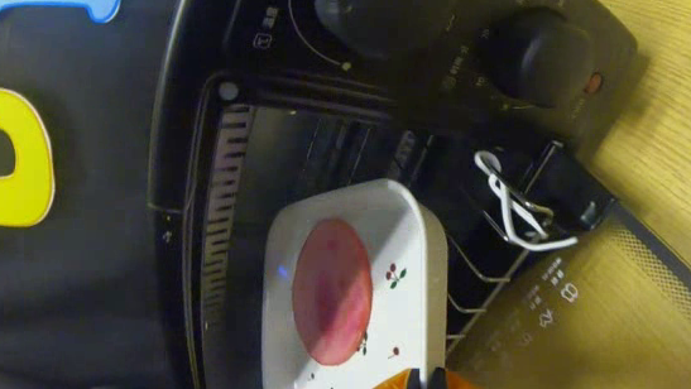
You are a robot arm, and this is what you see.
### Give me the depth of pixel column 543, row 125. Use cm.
approximately 14.2 centimeters

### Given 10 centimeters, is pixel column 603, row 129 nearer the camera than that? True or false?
false

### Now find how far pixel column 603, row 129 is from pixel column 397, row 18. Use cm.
approximately 13.0 centimeters

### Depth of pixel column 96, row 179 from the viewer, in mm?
approximately 479 millimeters

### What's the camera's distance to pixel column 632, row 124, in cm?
approximately 14.9 centimeters

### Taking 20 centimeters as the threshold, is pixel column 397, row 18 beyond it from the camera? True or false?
false

